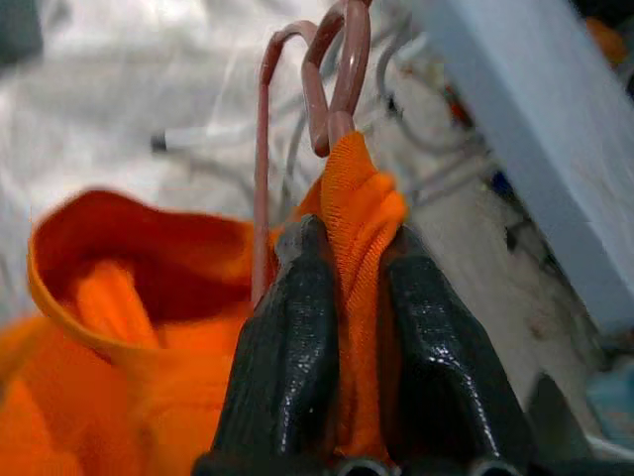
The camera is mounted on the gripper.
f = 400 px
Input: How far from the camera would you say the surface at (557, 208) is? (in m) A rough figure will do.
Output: 0.37 m
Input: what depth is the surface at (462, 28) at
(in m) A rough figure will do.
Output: 0.37 m
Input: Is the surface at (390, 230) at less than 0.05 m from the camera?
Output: No
